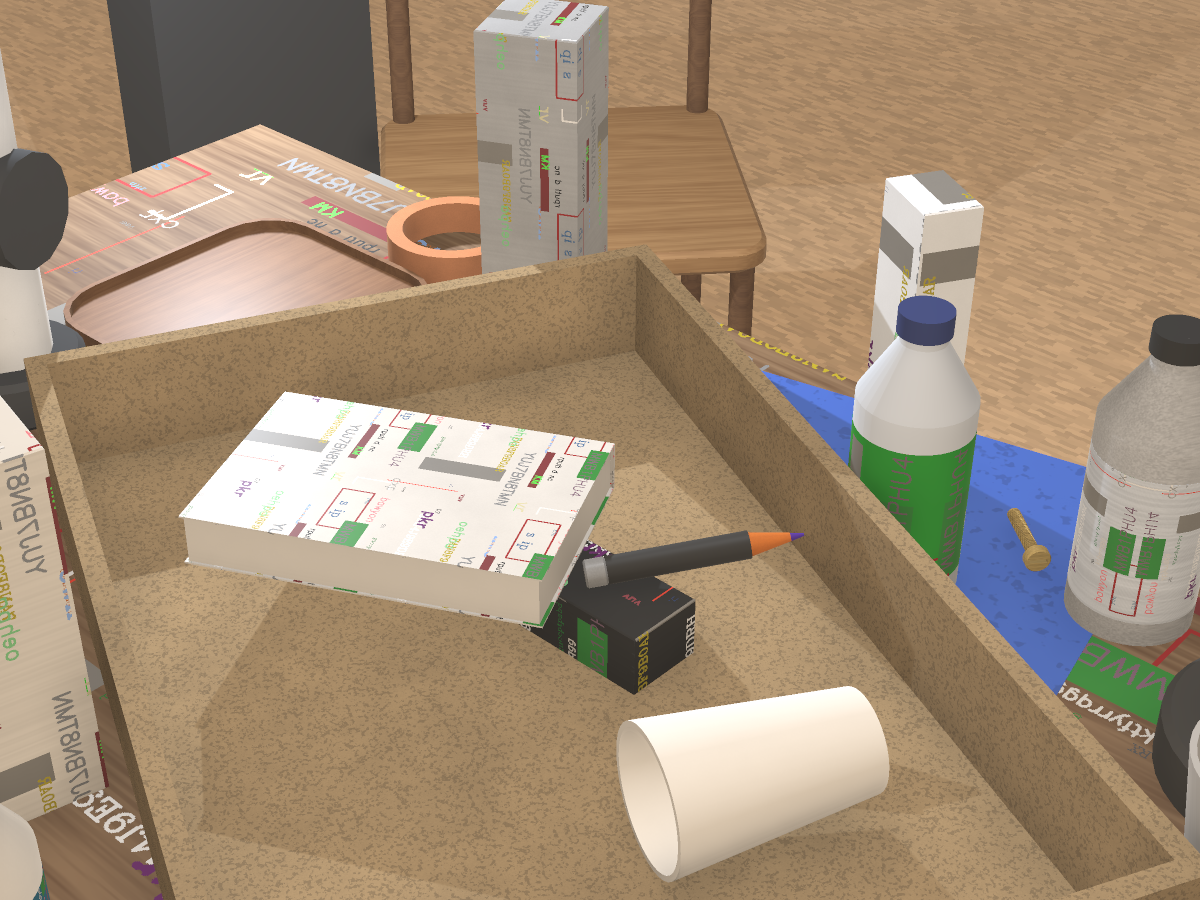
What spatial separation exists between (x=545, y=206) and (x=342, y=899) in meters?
0.536

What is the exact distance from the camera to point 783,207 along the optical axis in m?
3.241

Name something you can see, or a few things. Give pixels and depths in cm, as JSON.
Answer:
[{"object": "book", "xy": [404, 507], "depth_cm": 99.1}, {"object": "bottle", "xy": [1143, 499], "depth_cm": 96.1}]

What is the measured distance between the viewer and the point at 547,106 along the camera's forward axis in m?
1.199

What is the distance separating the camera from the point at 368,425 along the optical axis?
1062mm

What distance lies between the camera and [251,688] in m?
0.975

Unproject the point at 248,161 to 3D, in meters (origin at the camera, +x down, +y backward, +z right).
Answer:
(-0.233, -1.517, -0.284)

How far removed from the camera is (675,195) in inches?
87.94

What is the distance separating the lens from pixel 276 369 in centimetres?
116.6

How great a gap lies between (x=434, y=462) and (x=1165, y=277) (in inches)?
88.99

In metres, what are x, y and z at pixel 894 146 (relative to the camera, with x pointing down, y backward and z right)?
(-0.557, -3.452, 0.541)

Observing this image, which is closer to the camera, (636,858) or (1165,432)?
(636,858)

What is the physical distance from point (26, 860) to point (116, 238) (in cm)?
75.2

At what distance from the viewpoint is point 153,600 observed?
103.6 centimetres

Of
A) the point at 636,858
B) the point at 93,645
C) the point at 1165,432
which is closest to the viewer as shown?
the point at 636,858

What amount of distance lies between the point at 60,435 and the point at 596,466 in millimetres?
298

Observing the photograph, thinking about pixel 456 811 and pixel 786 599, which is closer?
pixel 456 811

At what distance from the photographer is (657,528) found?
109.3 centimetres
